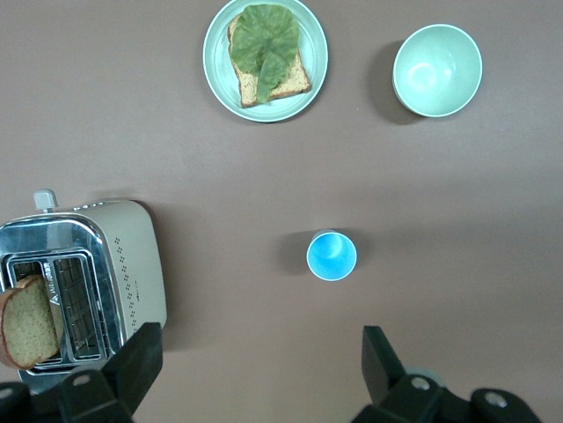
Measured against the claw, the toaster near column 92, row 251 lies left.
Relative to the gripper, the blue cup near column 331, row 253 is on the right.
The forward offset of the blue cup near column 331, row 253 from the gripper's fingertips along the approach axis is 436 millimeters.
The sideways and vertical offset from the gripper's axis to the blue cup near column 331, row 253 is 92 millimeters right and 43 millimeters down.
